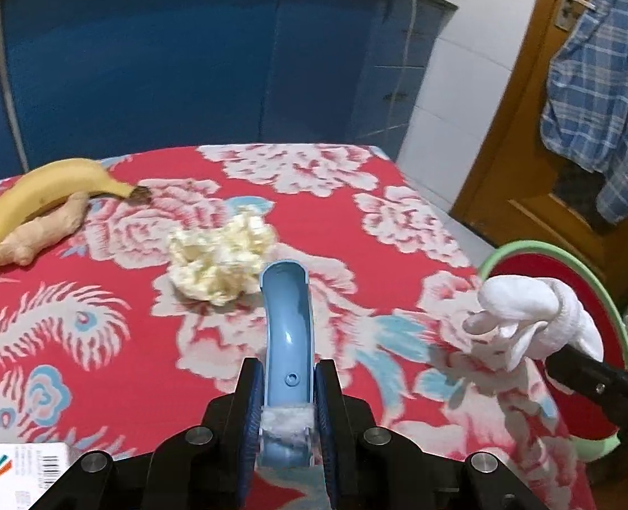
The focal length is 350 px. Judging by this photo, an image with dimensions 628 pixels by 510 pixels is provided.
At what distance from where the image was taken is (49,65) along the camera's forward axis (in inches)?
11.99

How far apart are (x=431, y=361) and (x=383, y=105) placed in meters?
1.001

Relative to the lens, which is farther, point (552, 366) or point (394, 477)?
point (552, 366)

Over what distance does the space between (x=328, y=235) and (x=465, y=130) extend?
1128 millimetres

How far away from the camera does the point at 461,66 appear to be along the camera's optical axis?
1.028 m

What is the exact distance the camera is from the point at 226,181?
0.985 ft

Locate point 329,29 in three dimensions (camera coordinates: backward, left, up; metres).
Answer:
(-0.653, -0.042, 0.501)

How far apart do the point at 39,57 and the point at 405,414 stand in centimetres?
54.1

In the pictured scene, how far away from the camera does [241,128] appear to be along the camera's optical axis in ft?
2.182

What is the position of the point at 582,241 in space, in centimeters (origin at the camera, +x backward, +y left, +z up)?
(-97.8, -96.7, 6.9)

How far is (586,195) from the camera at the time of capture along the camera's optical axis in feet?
2.979

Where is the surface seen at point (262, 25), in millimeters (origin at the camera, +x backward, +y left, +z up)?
(-528, 86, 420)

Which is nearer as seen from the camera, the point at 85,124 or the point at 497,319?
the point at 497,319

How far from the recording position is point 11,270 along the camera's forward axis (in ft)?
0.615

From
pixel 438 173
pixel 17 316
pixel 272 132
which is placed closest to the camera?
pixel 17 316

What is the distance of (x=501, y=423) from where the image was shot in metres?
0.179

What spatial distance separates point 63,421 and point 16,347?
0.064 metres

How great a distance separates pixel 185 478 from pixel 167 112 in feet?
1.889

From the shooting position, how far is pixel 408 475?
60 millimetres

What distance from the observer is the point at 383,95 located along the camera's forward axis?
0.995m

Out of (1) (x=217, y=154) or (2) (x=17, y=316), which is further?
(1) (x=217, y=154)

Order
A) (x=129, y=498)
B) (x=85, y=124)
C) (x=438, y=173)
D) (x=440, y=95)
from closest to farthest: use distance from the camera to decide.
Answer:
1. (x=129, y=498)
2. (x=85, y=124)
3. (x=440, y=95)
4. (x=438, y=173)

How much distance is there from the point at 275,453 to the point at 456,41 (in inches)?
51.90
